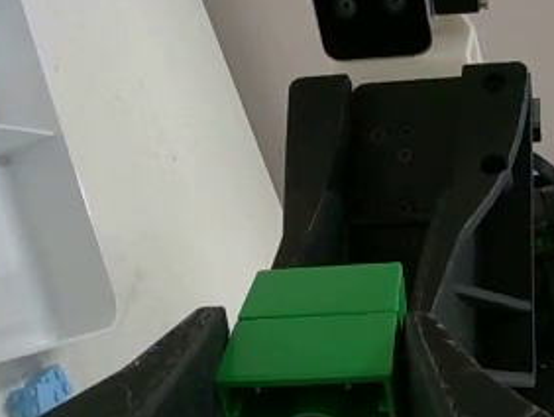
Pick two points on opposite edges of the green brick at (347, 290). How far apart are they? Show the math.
Physical span ≈ 3.1 cm
Endpoints: (250, 292), (403, 290)
Apparent span = √((403 - 250)² + (292 - 290)²) = 153 px
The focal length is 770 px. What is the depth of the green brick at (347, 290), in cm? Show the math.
Distance from the camera = focal length × physical span / apparent span = 770 × 3.1 / 153 = 15.6 cm
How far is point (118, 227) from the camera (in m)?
0.469
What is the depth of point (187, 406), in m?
0.107
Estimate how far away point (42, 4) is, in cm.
46.9
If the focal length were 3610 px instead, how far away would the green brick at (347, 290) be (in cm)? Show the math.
Distance from the camera = focal length × physical span / apparent span = 3610 × 3.1 / 153 = 73.1 cm
